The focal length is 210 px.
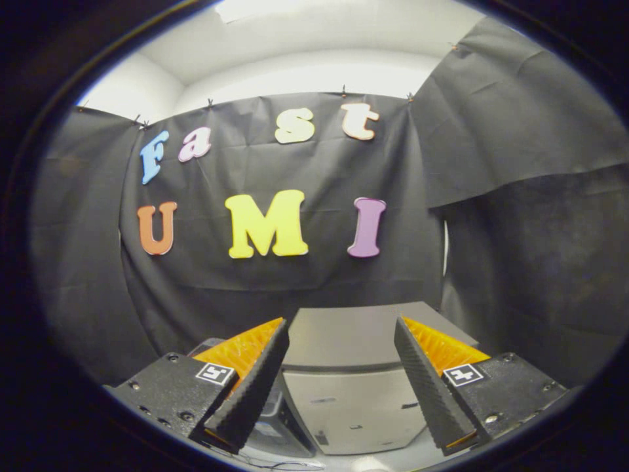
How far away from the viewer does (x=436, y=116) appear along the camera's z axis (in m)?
0.62

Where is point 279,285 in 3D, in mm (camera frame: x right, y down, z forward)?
(-160, 248, 905)

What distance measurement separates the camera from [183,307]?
0.91m

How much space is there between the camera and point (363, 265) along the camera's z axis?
0.91m

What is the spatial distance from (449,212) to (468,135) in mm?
412

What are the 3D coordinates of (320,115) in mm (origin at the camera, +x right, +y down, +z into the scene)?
(2, -694, 901)

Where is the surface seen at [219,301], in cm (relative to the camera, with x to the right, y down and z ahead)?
(-47.6, 35.8, 90.5)

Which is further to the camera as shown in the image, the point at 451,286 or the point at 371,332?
the point at 451,286

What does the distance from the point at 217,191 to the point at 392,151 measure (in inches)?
33.80

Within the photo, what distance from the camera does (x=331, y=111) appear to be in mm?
901

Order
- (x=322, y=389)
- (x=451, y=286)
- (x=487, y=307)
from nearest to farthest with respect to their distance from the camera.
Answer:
(x=322, y=389) → (x=487, y=307) → (x=451, y=286)

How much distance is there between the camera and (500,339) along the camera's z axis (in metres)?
0.41

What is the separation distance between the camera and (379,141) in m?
0.89

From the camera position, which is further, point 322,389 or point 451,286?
point 451,286

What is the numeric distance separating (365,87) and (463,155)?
0.78 metres

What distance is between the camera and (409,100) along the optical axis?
824 millimetres

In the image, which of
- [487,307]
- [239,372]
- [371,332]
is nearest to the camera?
[239,372]

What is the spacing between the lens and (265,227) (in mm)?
901

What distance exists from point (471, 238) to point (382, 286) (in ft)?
1.51

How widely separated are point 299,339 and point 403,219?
73.6 cm

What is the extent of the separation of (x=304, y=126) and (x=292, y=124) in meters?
0.06

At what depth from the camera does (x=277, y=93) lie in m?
0.91

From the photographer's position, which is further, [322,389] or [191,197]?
[191,197]
